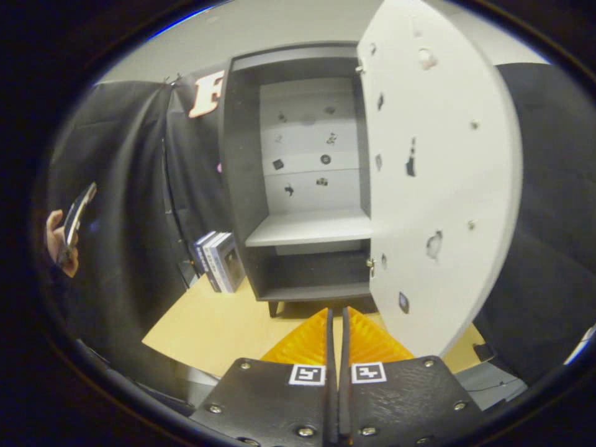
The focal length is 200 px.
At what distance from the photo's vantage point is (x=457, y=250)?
5.90 inches

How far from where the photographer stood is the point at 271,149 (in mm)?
684

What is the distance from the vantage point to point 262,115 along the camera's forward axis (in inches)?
25.45

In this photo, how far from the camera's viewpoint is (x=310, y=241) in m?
0.495

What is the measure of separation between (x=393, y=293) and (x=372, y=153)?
34.3 cm

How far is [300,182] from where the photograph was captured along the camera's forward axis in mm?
709

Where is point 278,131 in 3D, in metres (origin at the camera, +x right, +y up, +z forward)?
(-0.085, 0.373, 0.661)

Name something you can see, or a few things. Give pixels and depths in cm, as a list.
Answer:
- dark grey cabinet (241, 185): 52.5 cm
- wooden table (210, 329): 56.3 cm
- pale shelf (310, 226): 57.0 cm

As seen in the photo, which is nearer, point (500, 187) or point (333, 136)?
point (500, 187)

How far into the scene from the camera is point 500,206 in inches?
3.48

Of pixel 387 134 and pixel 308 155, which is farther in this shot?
pixel 308 155

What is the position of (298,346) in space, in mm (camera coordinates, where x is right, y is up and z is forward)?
(-3, -72, 87)

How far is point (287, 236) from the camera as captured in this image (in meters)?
0.521

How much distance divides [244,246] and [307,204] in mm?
312

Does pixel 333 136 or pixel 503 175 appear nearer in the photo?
pixel 503 175

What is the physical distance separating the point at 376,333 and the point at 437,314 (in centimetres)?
16.1

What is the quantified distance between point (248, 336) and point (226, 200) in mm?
461

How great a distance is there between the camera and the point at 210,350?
18.41 inches
